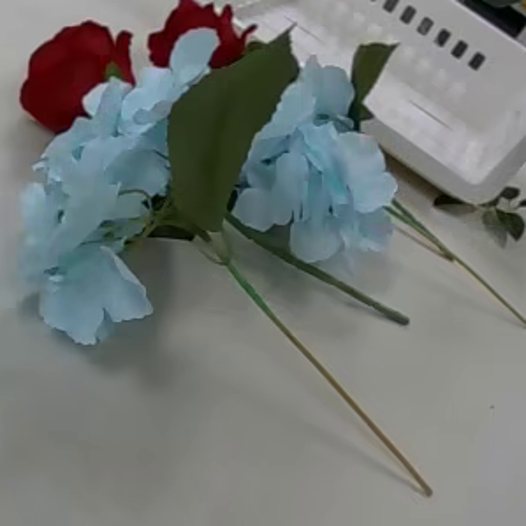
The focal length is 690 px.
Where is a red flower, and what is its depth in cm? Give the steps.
Pixel: (57, 85)
Edge pixels: (23, 108), (129, 35)
Size in the image = sqrt((129 - 23)**2 + (108 - 35)**2) = 129 px
Real size ~ 8.3 cm
Distance from the camera = focal length * real size / size in the image = 690 * 8.3 / 129 = 44.4 cm
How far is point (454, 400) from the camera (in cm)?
46.0
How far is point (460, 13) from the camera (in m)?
0.817
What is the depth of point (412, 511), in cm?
37.5
